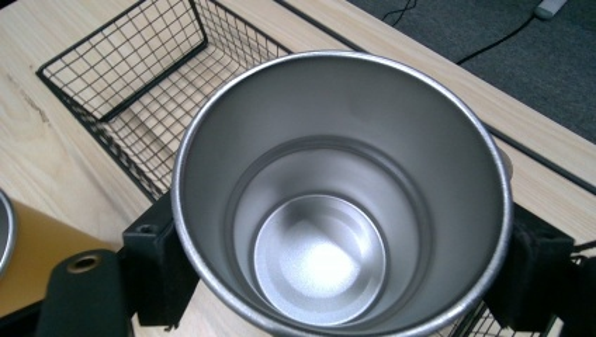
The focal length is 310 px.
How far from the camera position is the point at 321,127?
96 mm

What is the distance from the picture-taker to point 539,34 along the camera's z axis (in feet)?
3.87

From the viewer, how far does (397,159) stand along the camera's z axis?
0.302ft

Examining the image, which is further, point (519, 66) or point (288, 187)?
point (519, 66)

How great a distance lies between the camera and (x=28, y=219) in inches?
6.47

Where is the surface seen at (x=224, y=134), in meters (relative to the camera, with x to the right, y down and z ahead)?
(-0.018, -0.009, 0.076)

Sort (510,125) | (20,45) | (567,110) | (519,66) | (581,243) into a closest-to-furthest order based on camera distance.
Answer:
(581,243) → (510,125) → (20,45) → (567,110) → (519,66)

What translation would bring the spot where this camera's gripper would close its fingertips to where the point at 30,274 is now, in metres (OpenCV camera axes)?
(-0.150, 0.050, 0.048)

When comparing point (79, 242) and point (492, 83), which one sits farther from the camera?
point (492, 83)

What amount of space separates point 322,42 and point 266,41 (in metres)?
0.07

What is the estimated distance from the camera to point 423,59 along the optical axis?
0.33 metres

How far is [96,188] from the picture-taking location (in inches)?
11.04

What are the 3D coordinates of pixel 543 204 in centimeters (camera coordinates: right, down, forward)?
(20.9, 3.1, 25.8)

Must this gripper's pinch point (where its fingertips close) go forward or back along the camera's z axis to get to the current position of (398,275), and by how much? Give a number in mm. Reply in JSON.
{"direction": "back", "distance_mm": 18}

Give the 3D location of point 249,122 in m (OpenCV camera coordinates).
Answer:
(-0.013, -0.012, 0.082)

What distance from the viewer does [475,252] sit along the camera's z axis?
0.203 ft

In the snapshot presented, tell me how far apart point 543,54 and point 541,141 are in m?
1.18

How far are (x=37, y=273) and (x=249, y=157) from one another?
0.16 meters

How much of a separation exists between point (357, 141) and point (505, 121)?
0.27 m

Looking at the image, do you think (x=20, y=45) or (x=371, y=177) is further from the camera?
(x=20, y=45)

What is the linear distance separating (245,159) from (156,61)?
0.28 meters

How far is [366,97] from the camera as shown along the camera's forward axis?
0.08m

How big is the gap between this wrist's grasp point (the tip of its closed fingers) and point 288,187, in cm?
1.2

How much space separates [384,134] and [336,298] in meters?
0.06

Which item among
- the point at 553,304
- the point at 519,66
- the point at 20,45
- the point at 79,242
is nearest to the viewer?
the point at 553,304

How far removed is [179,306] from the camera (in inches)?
2.81

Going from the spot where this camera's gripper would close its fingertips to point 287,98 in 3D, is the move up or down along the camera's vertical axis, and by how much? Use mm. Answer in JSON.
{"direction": "up", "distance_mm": 26}
